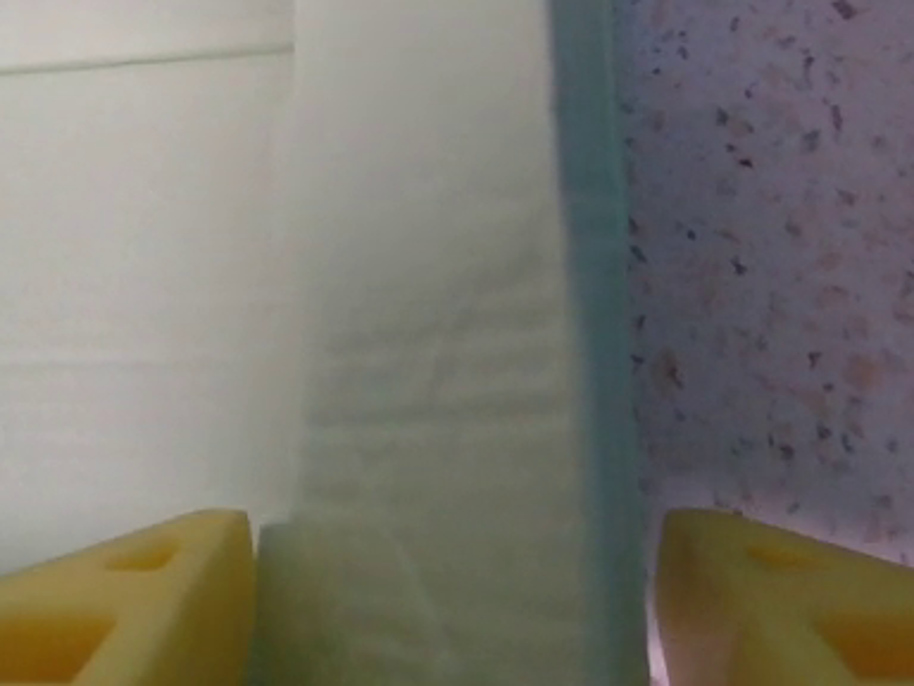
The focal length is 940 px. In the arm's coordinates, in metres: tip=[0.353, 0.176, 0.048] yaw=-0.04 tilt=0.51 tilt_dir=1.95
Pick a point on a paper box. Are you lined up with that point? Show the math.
Paper box: pixel (148, 153)
Spot straight below the gripper: (455, 556)
Gap right in the picture ≈ -0.052 m
Gap up in the picture ≈ 0.043 m
Picture right, in the arm's axes = (cos(yaw), sin(yaw)) = (cos(-0.04), sin(-0.04)) = (0.999, -0.040)
Picture up, in the arm's axes = (-sin(yaw), cos(yaw)) = (0.040, 0.999)
Move = gap right × picture right + gap up × picture up = -0.052 × (0.999, -0.040) + 0.043 × (0.040, 0.999) = (-0.050, 0.045) m
New position = tip + move = (0.353, 0.176) + (-0.050, 0.045) = (0.303, 0.221) m
Length of the move = √((-0.050)² + 0.045²) = 0.067 m
Lined up (within 0.02 m)? 0.067 ≥ 0.02, so no
